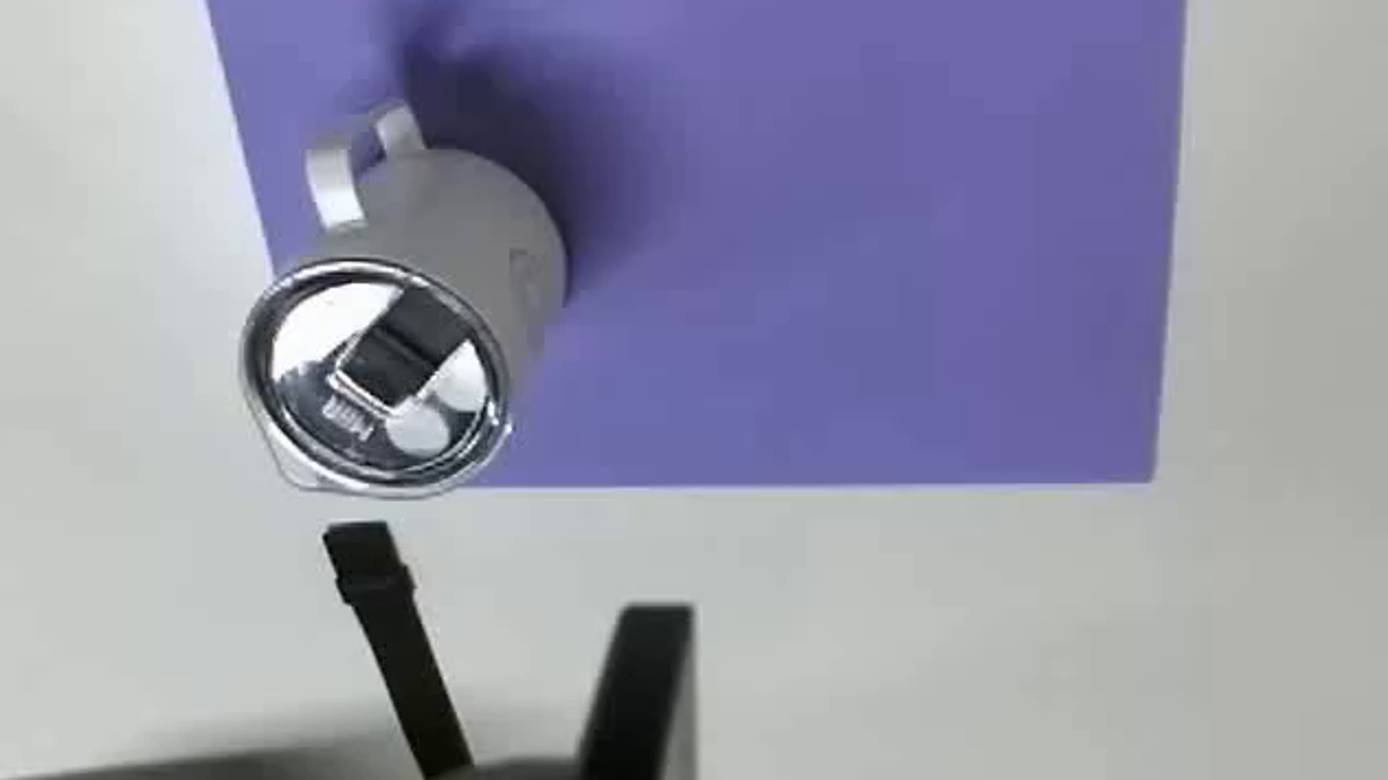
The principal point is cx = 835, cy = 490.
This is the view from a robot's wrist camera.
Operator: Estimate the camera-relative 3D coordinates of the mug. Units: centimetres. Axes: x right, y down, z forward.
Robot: (-13.8, -4.8, 50.4)
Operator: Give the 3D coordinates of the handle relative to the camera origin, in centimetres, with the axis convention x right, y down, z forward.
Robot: (-15.0, -11.8, 53.3)
